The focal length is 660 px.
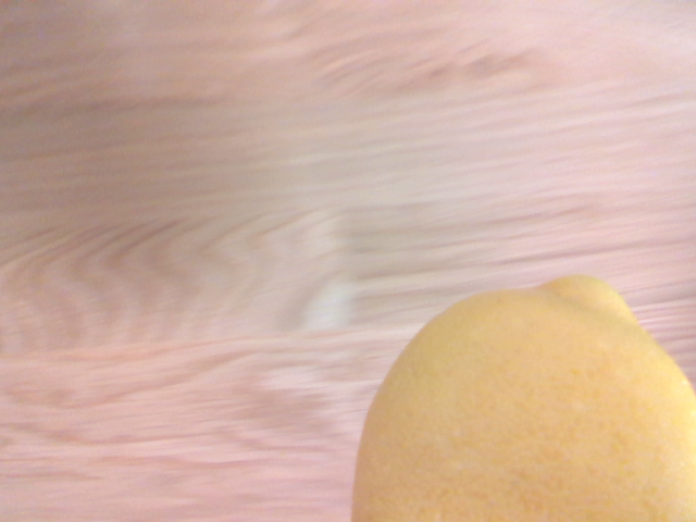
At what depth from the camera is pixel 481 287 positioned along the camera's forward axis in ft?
0.825

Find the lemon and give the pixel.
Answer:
[527,407]

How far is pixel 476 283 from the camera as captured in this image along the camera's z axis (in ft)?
0.823
